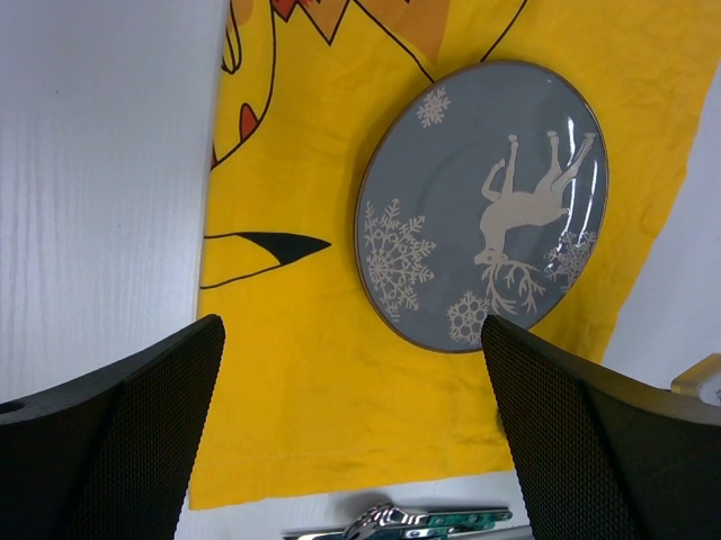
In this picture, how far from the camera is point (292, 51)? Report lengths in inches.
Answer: around 9.9 inches
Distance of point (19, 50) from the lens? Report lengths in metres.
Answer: around 0.212 metres
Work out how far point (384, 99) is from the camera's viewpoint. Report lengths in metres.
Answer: around 0.277 metres
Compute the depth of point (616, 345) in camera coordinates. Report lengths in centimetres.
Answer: around 44.5 centimetres
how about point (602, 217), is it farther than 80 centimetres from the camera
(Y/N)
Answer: N
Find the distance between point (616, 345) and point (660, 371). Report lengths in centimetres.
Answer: around 9.5 centimetres
